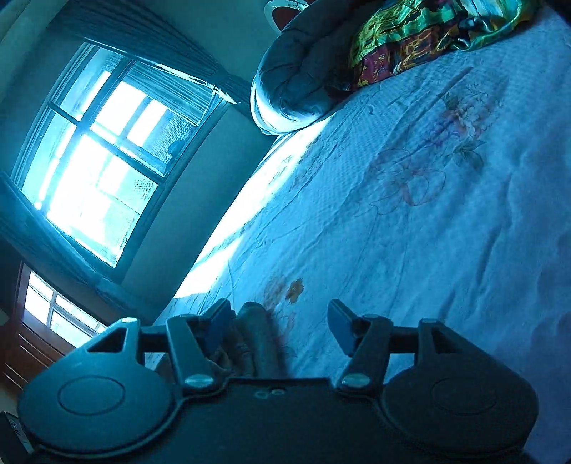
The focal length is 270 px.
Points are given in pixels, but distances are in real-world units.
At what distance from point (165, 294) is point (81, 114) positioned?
1.623 m

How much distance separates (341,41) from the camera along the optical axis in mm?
587

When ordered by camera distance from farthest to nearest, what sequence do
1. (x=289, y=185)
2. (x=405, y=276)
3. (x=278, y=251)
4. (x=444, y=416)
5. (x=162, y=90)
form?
(x=162, y=90)
(x=289, y=185)
(x=278, y=251)
(x=405, y=276)
(x=444, y=416)

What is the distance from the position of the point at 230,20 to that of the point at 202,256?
147.6 centimetres

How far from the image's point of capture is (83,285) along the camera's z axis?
1598 millimetres

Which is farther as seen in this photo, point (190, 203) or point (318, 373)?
point (190, 203)

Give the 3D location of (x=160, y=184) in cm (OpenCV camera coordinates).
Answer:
(-83.3, -41.2, 168.8)

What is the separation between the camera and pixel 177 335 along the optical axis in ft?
0.260

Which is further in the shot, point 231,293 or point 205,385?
point 231,293

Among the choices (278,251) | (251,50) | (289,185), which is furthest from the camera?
(251,50)

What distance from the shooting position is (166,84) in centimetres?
165.6

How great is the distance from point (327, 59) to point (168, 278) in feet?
5.464

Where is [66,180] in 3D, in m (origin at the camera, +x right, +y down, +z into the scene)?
(-1.714, -0.507, 1.578)

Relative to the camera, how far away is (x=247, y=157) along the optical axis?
1707 millimetres

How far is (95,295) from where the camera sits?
1.642 meters

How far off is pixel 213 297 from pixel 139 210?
161.8cm

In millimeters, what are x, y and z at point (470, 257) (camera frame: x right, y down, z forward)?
(108, 8, 123)

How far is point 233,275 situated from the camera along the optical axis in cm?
53.2

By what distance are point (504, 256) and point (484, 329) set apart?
40mm

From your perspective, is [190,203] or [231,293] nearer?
[231,293]

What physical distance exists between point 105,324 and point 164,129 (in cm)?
168.3

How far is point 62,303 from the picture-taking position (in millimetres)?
3009

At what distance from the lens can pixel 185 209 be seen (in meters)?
1.701
